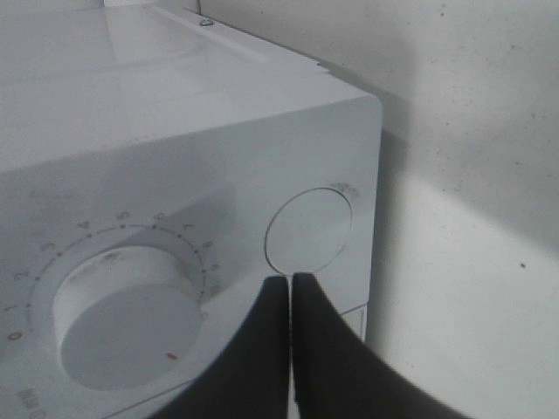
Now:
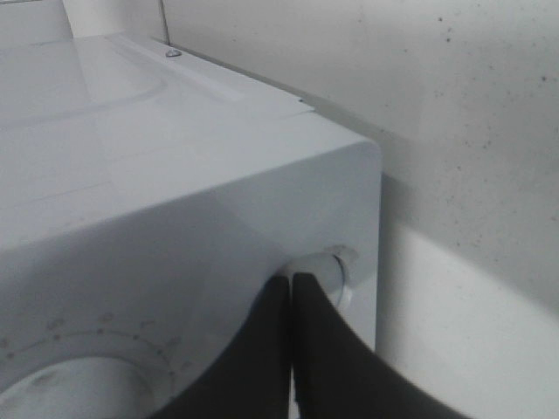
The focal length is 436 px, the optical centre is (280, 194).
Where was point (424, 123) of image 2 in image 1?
[421, 86]
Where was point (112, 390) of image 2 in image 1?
[161, 270]
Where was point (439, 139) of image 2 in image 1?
[432, 99]
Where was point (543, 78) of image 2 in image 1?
[512, 47]
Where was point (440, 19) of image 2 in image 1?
out of view
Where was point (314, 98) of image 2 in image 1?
[330, 65]
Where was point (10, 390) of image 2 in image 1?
[87, 263]
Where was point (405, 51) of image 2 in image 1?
[408, 23]
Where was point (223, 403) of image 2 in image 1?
on the gripper
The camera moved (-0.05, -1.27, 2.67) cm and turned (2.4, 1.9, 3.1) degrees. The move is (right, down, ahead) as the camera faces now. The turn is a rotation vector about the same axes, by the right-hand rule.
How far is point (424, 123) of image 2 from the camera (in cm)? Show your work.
Match in image 1: (421, 86)
Lens distortion: small
Corrected for the turn = (421, 86) rotated by (-2.4, -1.9, -3.1) degrees = (399, 99)
Disparity in x = 399 - 424 = -25 px
Pixels from centre = 399 - 280 = 119 px
Depth = (focal length * move right - pixels from centre * move ahead) / disparity = (436 * (-0.05) - 119 * 2.67) / (-25) = (-21.8 - 317.73) / (-25) = -339.53 / (-25) = 13.6 cm
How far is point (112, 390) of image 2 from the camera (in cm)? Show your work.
Match in image 1: (161, 270)
Lens distortion: small
Corrected for the turn = (161, 270) rotated by (-2.4, -1.9, -3.1) degrees = (149, 297)
Disparity in y = 297 - 390 = -93 px
Pixels from centre = 297 - 194 = 103 px
Depth = (focal length * move down - pixels from centre * move ahead) / disparity = (436 * (-1.27) - 103 * 2.67) / (-93) = (-553.72 - 275.01) / (-93) = -828.73 / (-93) = 8.9 cm
